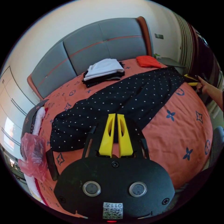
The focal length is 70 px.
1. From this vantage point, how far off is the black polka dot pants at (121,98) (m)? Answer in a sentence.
Looking through the camera, the black polka dot pants at (121,98) is about 0.266 m away.
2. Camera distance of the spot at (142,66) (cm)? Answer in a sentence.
The spot at (142,66) has a depth from the camera of 40.1 cm.
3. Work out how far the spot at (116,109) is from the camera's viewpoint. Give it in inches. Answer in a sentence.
The depth of the spot at (116,109) is 9.7 in.
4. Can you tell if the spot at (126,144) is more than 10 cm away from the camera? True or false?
False
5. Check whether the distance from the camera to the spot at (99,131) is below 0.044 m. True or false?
False
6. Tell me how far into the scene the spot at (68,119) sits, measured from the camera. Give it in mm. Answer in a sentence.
In this image, the depth of the spot at (68,119) is roughly 259 mm.
